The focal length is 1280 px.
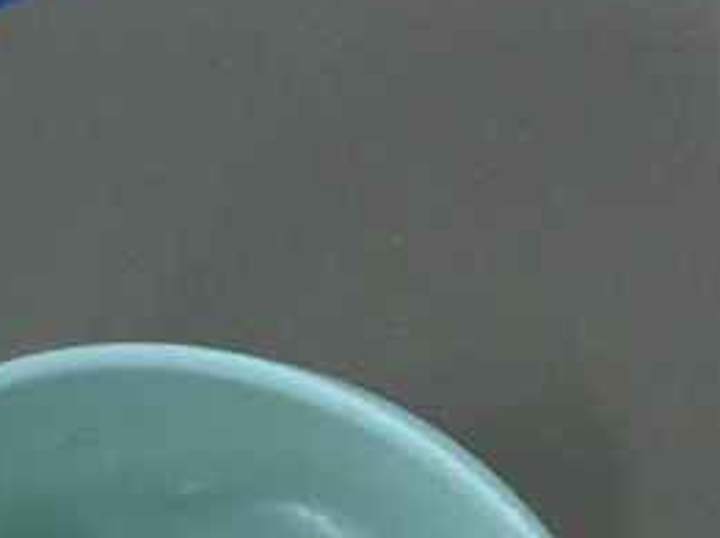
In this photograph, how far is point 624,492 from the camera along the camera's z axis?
21.0 cm

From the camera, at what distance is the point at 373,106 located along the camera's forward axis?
0.218m

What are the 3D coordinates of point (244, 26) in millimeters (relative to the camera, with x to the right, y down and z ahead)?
(-20, -42, 223)

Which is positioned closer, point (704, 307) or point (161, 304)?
point (704, 307)

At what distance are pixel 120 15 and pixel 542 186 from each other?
8.0cm

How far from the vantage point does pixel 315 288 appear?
0.222 m

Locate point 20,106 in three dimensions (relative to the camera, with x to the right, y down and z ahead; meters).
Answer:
(-0.060, -0.029, 0.234)

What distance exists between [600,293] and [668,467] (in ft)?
0.101

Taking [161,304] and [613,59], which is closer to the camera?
[613,59]

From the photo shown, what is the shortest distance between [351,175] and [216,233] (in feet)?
0.086

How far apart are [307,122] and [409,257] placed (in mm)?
29

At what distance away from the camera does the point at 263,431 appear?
0.194 metres

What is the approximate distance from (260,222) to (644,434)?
0.075 m

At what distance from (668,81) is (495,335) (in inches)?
2.02

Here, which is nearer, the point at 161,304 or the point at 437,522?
the point at 437,522

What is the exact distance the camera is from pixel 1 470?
0.196 m

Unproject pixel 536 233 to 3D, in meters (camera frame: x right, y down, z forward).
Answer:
(0.030, -0.006, 0.212)

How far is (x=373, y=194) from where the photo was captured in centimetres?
21.8

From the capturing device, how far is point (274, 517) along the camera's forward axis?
0.213 metres

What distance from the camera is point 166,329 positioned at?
0.229 m

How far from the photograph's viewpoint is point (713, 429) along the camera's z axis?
0.206m
